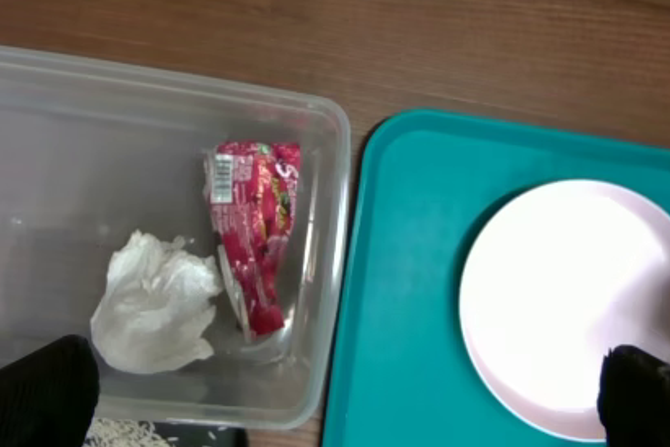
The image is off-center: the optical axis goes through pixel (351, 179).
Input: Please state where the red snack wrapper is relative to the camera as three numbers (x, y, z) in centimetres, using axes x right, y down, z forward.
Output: [-6.8, -0.7, 37.2]
